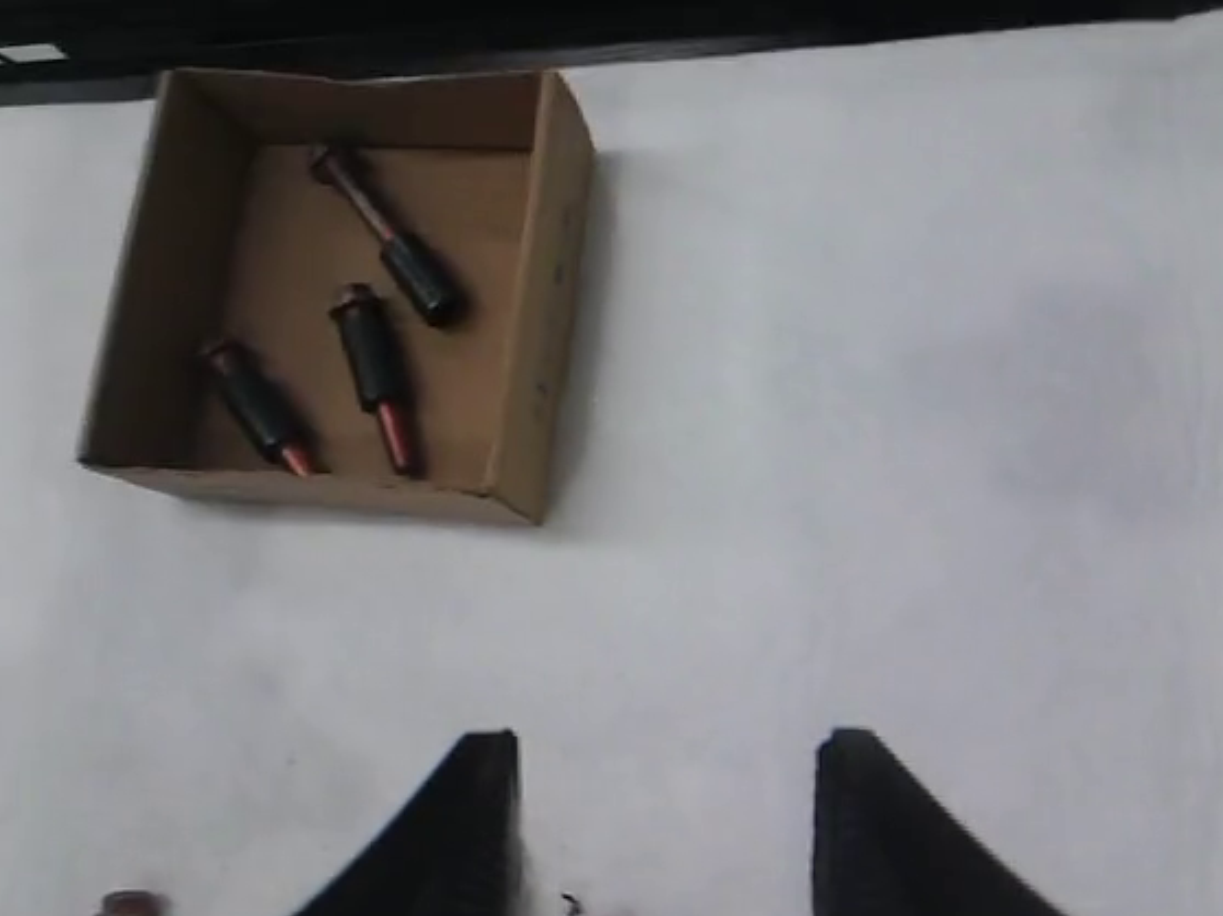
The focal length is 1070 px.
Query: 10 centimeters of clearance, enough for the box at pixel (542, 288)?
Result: no
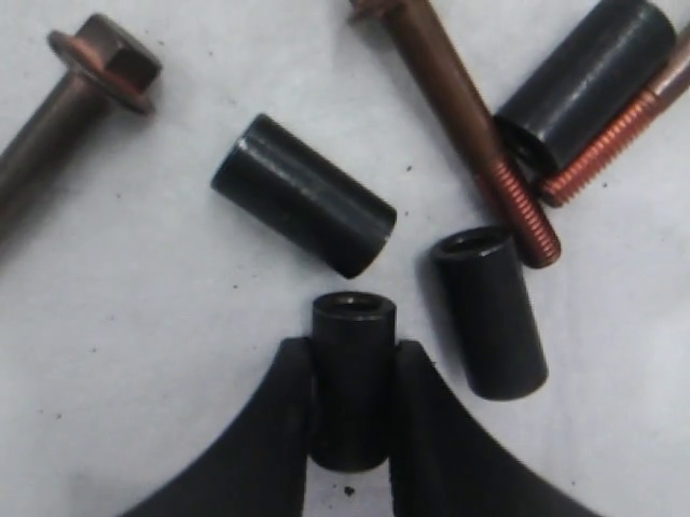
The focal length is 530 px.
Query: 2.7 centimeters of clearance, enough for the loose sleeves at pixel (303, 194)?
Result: yes
